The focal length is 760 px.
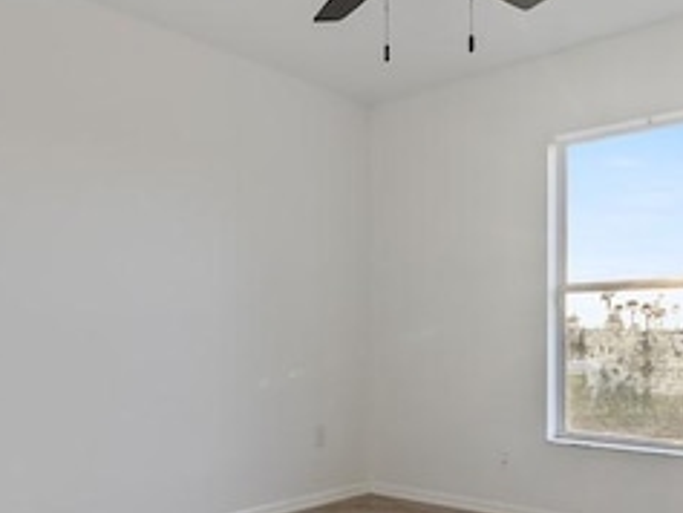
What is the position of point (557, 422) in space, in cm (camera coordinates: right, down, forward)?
(120, 93, 409)

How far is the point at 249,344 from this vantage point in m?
4.26

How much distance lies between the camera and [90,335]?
3.58 meters

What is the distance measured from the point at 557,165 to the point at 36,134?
2653 mm

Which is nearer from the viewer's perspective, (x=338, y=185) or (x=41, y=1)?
(x=41, y=1)

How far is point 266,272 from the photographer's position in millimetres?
4398

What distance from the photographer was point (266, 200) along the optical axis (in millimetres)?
4453

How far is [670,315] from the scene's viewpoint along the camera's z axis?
12.4 ft

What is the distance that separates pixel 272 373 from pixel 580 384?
173cm

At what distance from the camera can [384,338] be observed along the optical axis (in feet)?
16.0

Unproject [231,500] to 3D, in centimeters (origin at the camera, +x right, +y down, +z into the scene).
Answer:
(-59, 134, 405)

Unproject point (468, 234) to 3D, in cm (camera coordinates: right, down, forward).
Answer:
(76, -11, 454)

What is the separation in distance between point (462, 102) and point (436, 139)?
27 cm

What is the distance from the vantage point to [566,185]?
427 cm

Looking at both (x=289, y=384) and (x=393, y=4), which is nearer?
(x=393, y=4)

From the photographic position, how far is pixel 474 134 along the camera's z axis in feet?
15.0

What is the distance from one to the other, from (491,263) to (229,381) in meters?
1.64

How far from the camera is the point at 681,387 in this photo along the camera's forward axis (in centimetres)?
368

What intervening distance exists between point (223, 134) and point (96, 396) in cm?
156

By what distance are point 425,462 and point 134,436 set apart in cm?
183
